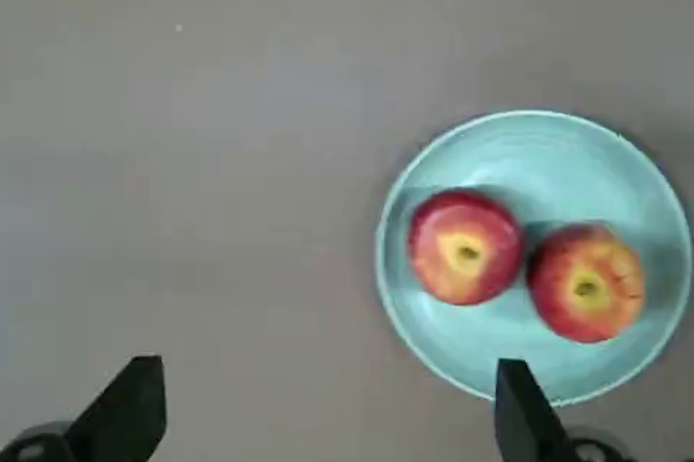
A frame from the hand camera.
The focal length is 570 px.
The estimated width of the red-yellow apple at <584, 273> is 0.07 m.
The green plate has a depth from the camera of 0.38 m.
From where the picture was taken, the red-yellow apple at <584, 273> is about 0.32 m away.
The vector from the red-yellow apple at <584, 273> to the green plate at <558, 167> has a length of 0.08 m.
